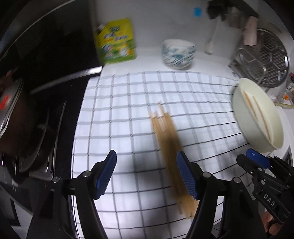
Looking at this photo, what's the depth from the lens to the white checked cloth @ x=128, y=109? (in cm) approx. 27.4 cm
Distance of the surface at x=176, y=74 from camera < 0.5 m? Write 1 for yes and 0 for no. 1
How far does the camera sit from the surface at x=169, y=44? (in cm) approx. 33.2 cm
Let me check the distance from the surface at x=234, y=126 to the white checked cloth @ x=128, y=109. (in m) approx. 0.314 m
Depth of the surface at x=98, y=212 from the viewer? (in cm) approx. 15.2 cm
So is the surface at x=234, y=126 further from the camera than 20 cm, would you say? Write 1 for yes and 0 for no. 1
